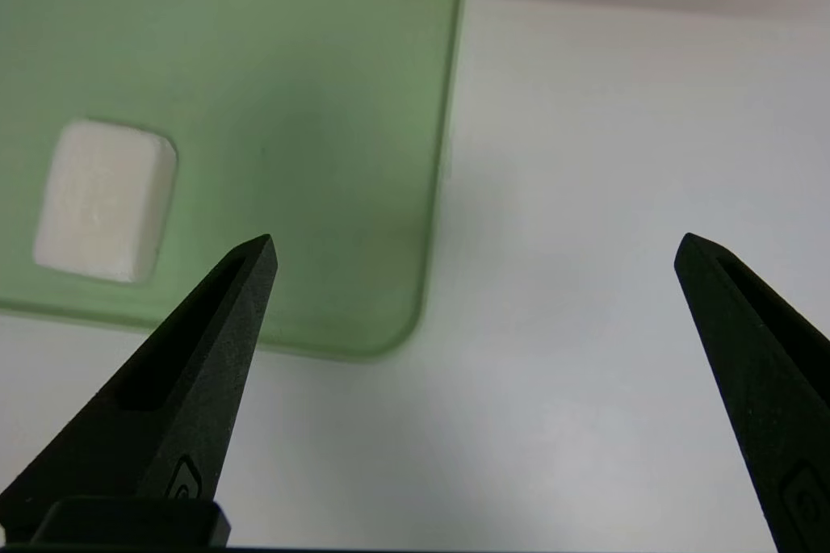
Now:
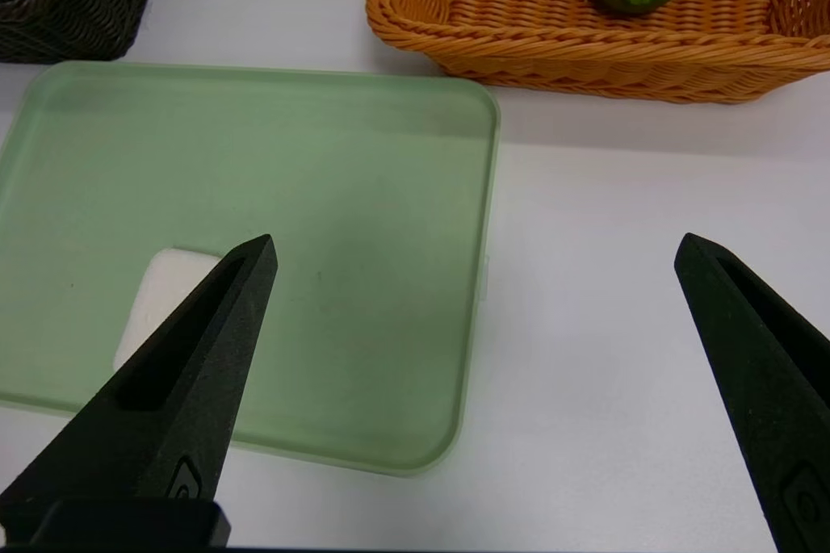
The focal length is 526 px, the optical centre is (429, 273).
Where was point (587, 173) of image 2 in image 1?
[561, 41]
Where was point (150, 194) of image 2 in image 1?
[51, 54]
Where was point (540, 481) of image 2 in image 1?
[497, 368]
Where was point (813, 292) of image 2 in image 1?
[784, 179]
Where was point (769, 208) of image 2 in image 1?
[752, 86]
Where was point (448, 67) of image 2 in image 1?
out of view
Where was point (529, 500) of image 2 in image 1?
[485, 386]
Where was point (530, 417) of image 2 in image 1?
[489, 306]
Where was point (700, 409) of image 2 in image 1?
[659, 297]
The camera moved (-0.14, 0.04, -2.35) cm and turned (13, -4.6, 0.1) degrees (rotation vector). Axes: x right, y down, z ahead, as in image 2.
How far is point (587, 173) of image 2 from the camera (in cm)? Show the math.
Same point in image 1: (561, 41)
Lens distortion: small
With the camera's turn undone = (561, 41) rotated by (-13, 4.6, -0.1) degrees = (596, 169)
Shift in x = 596 − 587 = 9 px, too small to triangulate
Depth ≈ 35.7 cm
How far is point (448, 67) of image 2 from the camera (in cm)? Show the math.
Same point in image 1: out of view, so can't triangulate
Depth ≈ 36.9 cm
